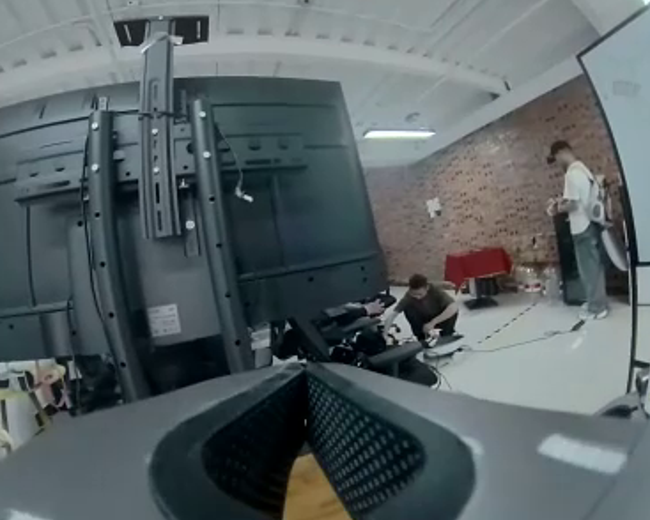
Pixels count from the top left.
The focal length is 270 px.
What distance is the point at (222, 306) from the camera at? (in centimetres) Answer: ~44.9 centimetres
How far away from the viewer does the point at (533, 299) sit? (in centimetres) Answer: ~259.7 centimetres
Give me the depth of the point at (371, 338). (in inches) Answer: ~56.7 inches
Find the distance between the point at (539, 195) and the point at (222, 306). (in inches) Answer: ~137.4 inches
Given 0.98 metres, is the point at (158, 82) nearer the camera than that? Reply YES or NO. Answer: YES
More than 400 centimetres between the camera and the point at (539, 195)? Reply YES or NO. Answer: NO
